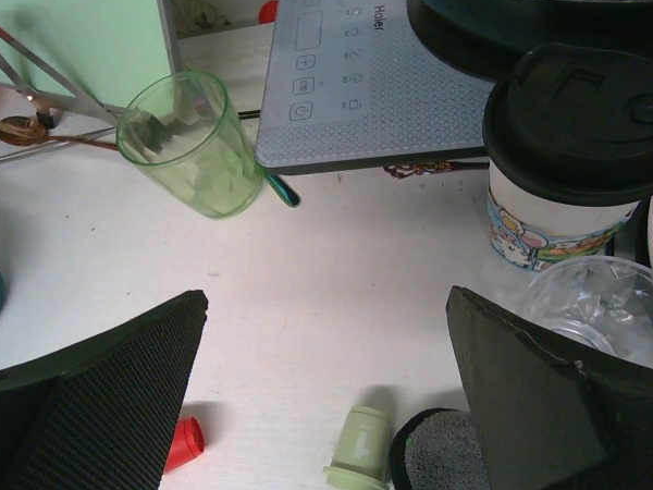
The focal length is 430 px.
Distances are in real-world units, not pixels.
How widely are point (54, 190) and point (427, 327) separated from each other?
1.230ft

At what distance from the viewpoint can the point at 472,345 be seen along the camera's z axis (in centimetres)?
12.3

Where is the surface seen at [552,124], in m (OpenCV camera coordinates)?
(0.095, -0.051, 0.179)

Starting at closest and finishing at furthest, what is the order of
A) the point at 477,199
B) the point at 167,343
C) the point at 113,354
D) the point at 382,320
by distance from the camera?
1. the point at 113,354
2. the point at 167,343
3. the point at 382,320
4. the point at 477,199

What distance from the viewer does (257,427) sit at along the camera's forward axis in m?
0.269

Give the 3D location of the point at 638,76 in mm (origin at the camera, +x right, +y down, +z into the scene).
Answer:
(132, -71, 179)

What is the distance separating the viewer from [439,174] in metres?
0.323

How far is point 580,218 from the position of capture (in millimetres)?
197

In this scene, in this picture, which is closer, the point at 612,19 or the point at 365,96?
the point at 612,19

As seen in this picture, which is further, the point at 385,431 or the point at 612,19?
the point at 385,431

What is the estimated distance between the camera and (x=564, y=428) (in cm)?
7.5

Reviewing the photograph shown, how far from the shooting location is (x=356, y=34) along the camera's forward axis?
34.2 cm

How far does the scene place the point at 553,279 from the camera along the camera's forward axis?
20.4 centimetres

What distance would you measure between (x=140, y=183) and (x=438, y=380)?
306 millimetres

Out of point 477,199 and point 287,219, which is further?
point 287,219

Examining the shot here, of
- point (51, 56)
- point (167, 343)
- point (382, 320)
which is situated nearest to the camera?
point (167, 343)

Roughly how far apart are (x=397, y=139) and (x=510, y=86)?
0.334ft

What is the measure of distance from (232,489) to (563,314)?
8.66 inches

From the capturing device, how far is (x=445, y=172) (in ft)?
1.056

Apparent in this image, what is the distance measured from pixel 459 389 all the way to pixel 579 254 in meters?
0.104

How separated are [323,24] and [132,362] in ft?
1.105

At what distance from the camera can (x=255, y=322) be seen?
11.90 inches

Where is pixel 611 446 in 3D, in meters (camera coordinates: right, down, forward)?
(0.042, 0.030, 0.062)
